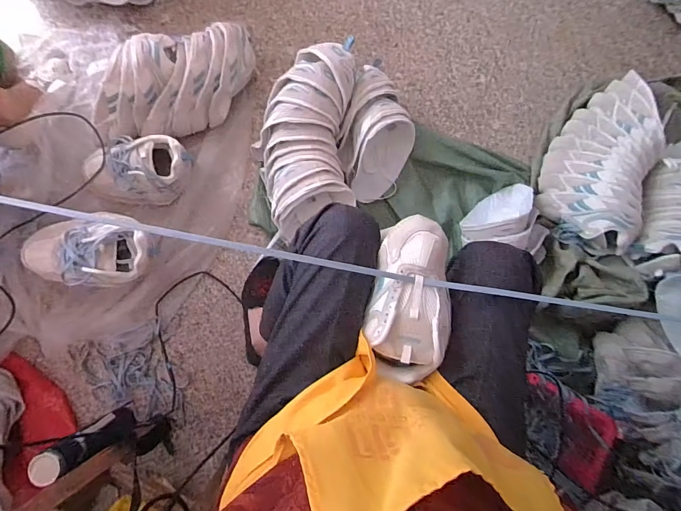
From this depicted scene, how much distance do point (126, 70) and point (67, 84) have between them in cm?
21.8

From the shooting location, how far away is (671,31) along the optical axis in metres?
1.06

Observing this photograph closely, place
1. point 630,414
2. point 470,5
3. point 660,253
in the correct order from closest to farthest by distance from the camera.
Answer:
point 630,414 → point 660,253 → point 470,5

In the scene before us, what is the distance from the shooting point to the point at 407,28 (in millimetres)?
1016

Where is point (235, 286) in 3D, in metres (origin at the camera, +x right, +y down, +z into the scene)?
(-0.259, 0.076, 0.901)

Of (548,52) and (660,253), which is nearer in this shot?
(660,253)

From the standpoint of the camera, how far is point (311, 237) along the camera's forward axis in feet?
1.77

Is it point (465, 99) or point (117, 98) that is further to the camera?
point (465, 99)

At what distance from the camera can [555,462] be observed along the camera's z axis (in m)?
0.85

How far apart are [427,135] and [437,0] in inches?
16.61

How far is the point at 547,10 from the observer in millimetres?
1038

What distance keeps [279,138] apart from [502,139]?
617 millimetres

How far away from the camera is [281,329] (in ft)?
1.64

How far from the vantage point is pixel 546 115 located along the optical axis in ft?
3.30

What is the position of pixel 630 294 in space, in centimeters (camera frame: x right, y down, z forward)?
(65.2, 8.9, 82.2)

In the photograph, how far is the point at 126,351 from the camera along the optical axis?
0.85 metres

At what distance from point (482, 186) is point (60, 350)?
43.42 inches

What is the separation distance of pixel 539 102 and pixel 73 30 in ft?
4.08

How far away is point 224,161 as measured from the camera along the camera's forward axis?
0.91 m

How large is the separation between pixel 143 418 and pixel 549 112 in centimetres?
128.9

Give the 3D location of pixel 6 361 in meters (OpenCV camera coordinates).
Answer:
(-0.741, 0.234, 0.810)

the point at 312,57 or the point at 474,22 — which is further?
the point at 474,22

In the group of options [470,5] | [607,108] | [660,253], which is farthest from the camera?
[470,5]
